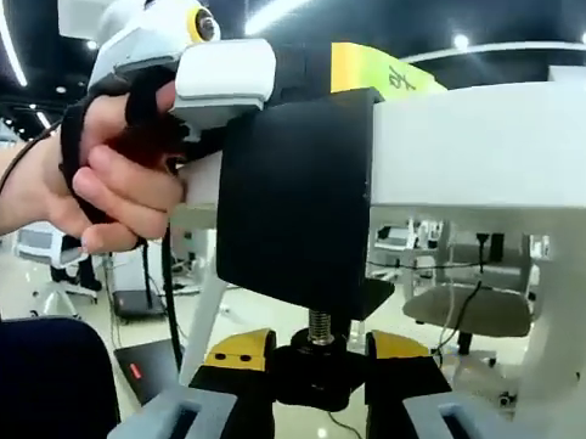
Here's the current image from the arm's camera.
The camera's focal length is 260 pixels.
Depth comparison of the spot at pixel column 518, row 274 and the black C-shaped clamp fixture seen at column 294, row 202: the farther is the spot at pixel column 518, row 274.
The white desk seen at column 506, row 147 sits 3.3 cm from the camera.
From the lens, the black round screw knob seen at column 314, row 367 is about 8.7 cm away.
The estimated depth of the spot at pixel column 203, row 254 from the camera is 228.7 cm.
